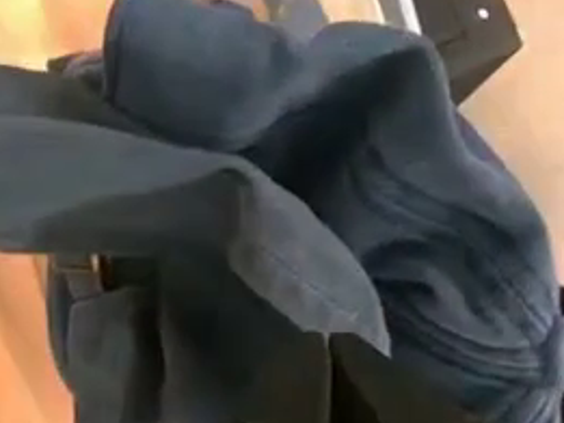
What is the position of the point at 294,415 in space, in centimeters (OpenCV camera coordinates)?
(0.1, 2.2, 7.5)

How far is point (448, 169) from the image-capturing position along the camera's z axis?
5.82 inches

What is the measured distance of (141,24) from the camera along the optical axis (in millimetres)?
142

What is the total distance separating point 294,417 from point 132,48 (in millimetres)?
93

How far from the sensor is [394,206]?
0.493ft

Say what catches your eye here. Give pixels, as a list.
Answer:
- dark blue hat (282, 173)

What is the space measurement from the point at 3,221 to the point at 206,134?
0.043m

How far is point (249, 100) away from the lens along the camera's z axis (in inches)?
5.67

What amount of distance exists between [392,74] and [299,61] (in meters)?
0.020

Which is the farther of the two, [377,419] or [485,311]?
[485,311]

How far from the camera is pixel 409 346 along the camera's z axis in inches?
5.88

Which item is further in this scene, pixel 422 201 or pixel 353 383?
pixel 422 201

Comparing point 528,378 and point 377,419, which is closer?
point 377,419

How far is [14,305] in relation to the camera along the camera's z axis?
332 millimetres

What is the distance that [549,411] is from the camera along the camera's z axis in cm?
15.2

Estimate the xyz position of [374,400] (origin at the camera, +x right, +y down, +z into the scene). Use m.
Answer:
(0.011, 0.022, 0.079)

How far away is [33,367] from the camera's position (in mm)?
332
